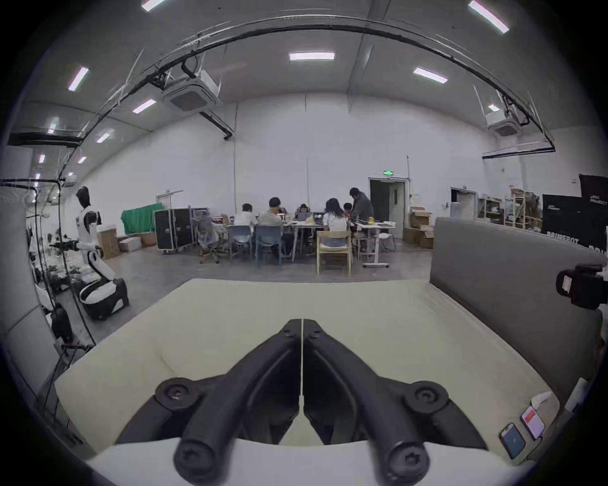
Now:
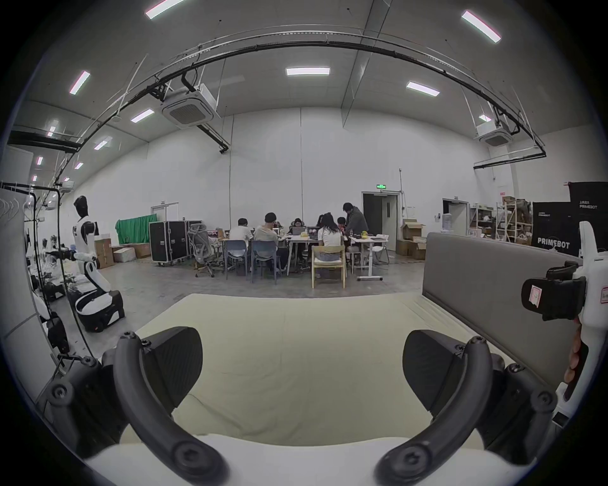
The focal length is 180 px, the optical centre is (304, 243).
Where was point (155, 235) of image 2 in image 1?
[160, 223]
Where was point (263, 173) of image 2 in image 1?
[268, 159]
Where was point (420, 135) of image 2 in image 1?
[428, 122]
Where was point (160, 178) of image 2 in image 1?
[164, 167]
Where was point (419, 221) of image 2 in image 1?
[426, 209]
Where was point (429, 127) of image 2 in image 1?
[437, 114]
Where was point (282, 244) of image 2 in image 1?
[287, 230]
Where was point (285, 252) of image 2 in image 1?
[290, 237]
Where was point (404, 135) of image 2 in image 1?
[411, 121]
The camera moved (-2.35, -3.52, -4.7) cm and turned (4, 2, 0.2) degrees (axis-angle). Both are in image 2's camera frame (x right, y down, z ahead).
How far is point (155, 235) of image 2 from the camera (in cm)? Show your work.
Same point in image 1: (160, 223)
Lens distortion: too large to triangulate
Estimated depth ~ 395.6 cm
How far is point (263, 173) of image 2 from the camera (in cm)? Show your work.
Same point in image 1: (268, 159)
Lens distortion: too large to triangulate
Estimated depth ~ 585.6 cm
